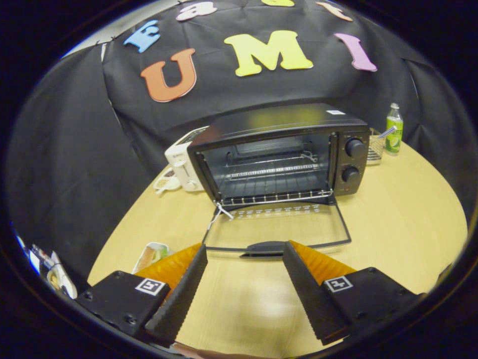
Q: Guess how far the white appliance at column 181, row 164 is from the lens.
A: 410 mm.
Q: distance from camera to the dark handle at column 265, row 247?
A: 250 mm.
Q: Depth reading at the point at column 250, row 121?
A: 321 mm.
